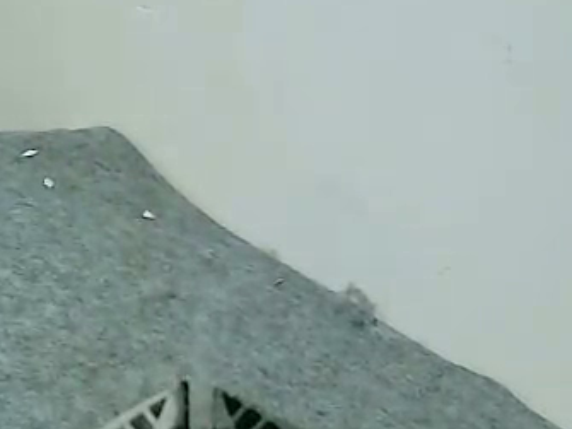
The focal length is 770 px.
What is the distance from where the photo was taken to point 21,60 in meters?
0.67

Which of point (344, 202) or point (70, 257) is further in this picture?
point (344, 202)

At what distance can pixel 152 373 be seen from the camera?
0.32m

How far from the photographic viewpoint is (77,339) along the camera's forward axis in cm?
31.2

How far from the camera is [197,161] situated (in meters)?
0.59

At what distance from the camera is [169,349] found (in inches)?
12.86

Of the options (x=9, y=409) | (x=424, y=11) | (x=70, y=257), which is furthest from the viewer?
(x=424, y=11)

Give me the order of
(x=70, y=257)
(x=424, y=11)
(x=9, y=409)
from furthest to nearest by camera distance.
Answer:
(x=424, y=11) > (x=70, y=257) > (x=9, y=409)

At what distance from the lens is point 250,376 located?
33.2 cm

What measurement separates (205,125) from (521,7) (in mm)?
239

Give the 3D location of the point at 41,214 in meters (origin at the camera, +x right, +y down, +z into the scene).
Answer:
(-0.120, 0.000, 0.382)

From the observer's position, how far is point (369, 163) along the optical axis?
51.6 cm

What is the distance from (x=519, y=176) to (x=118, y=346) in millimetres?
266

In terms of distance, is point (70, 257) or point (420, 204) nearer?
point (70, 257)

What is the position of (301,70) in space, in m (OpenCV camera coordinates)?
(0.010, -0.096, 0.529)

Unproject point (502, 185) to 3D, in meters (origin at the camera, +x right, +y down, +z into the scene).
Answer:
(0.131, -0.017, 0.470)

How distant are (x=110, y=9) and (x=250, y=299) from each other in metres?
0.32

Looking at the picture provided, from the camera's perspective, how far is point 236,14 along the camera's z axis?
547mm

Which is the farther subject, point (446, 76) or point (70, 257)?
point (446, 76)

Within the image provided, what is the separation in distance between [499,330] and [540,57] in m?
0.17

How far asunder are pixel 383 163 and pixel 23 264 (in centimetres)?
25.2

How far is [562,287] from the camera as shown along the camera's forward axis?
461 mm

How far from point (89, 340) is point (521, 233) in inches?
10.83
